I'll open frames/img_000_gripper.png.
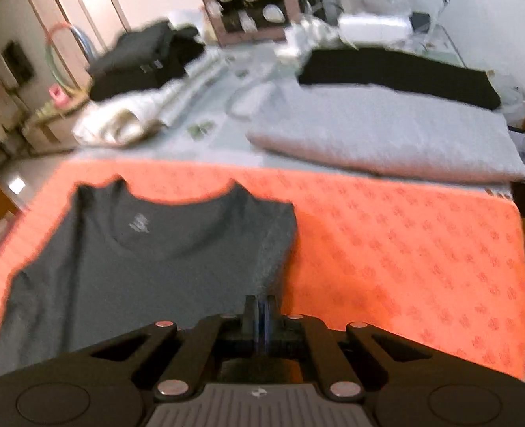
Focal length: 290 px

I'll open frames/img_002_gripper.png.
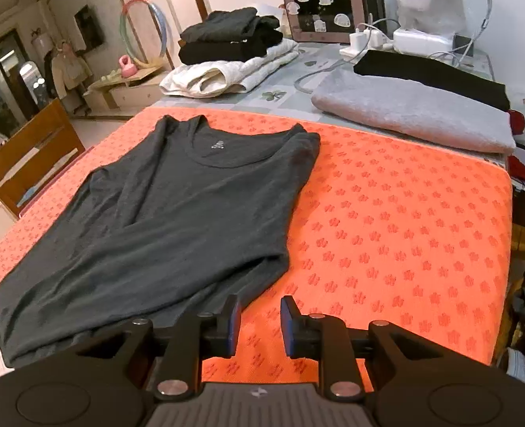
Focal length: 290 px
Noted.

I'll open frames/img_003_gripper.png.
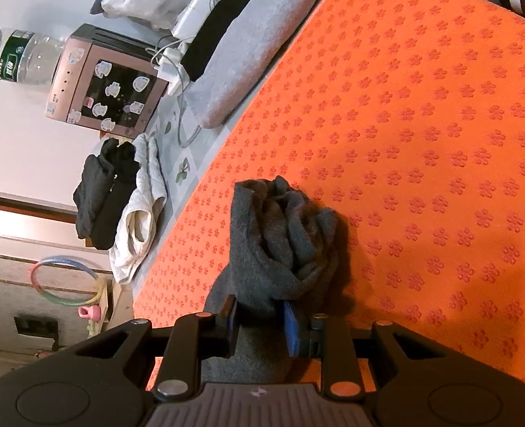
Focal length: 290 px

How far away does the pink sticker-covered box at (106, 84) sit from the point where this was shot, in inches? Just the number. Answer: 27.7
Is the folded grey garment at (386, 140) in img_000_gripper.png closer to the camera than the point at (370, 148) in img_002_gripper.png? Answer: Yes.
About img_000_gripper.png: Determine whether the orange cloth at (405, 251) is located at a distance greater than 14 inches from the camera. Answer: No.
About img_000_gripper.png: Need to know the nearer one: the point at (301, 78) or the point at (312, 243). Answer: point at (312, 243)
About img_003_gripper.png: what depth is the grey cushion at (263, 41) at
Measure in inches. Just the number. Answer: 13.1
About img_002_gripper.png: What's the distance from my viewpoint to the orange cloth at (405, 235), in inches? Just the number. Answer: 10.5
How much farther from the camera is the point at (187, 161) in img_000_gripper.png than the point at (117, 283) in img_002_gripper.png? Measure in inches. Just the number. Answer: 4.5
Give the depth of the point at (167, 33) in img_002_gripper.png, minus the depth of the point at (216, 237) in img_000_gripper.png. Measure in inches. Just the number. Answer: 85.7
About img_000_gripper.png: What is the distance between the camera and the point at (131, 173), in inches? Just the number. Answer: 16.8
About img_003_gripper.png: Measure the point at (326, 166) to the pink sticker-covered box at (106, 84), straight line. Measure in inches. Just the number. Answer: 29.8
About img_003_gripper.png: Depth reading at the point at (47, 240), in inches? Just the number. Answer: 89.3
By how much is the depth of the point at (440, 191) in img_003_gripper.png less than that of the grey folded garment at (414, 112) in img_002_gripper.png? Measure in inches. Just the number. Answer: 7.2
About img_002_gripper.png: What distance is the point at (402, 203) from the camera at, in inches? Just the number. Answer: 11.6
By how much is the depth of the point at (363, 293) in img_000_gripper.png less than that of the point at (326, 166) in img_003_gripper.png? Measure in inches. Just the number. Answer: 1.4
